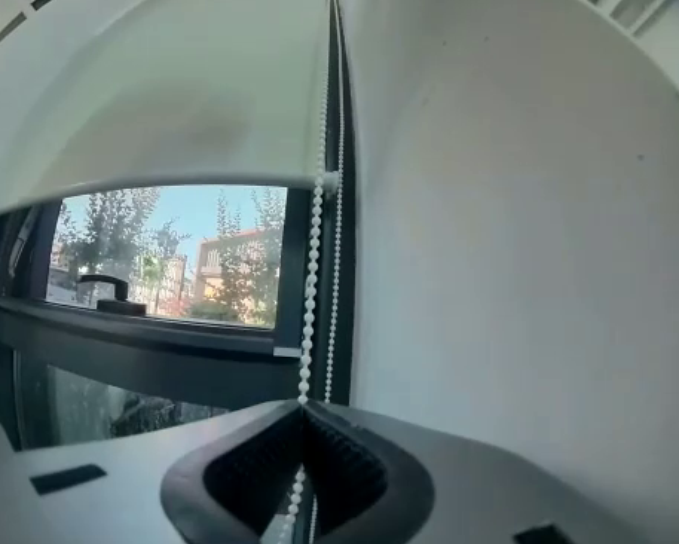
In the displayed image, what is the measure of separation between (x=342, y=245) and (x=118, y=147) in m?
0.316

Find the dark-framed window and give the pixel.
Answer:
(155, 266)

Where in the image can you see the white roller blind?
[171, 95]

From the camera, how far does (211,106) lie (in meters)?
0.229

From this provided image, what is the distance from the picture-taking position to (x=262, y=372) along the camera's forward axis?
23.6cm

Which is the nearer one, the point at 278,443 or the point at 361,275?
the point at 278,443

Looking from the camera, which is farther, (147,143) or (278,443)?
(147,143)

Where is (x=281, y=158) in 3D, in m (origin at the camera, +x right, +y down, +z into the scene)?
(-0.060, -0.126, 0.229)

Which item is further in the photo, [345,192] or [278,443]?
[345,192]

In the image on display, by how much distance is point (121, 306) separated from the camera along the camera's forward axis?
0.913 feet

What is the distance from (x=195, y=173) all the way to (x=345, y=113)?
21.0cm

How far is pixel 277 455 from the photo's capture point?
0.072 m

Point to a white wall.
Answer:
(526, 260)

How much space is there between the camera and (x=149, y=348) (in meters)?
0.211

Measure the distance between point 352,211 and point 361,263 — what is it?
65mm

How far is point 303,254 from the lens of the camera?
0.266 m

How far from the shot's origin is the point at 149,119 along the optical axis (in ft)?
0.677

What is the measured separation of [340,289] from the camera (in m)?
0.223

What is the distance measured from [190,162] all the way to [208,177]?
3.2 centimetres

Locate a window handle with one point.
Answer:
(121,290)

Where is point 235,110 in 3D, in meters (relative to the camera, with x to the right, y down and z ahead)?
(-0.122, -0.207, 0.234)
